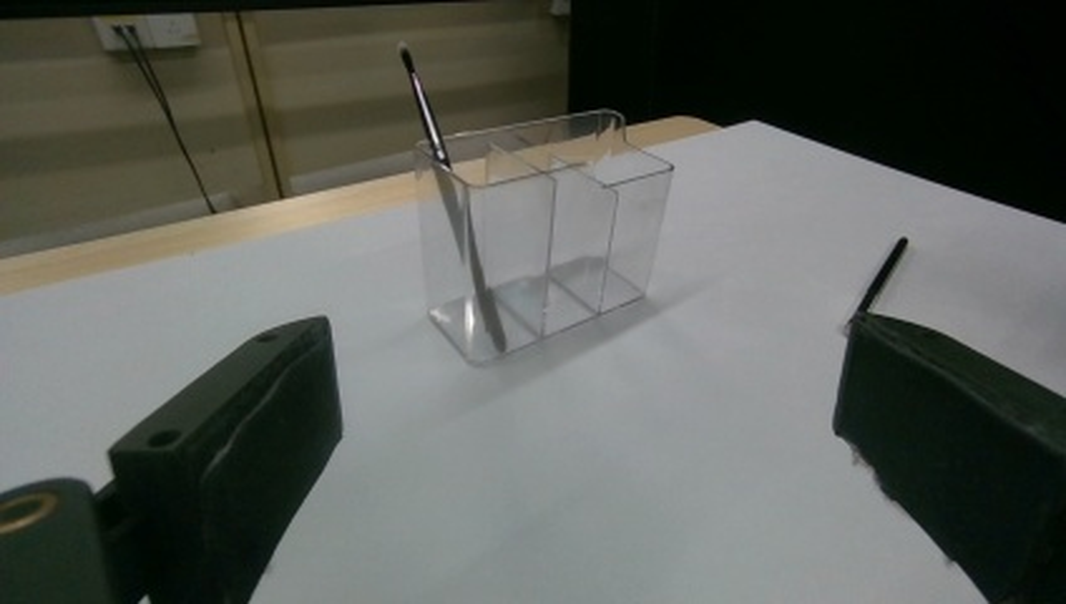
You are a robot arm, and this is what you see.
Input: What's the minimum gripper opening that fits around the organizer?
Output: ~0.134 m
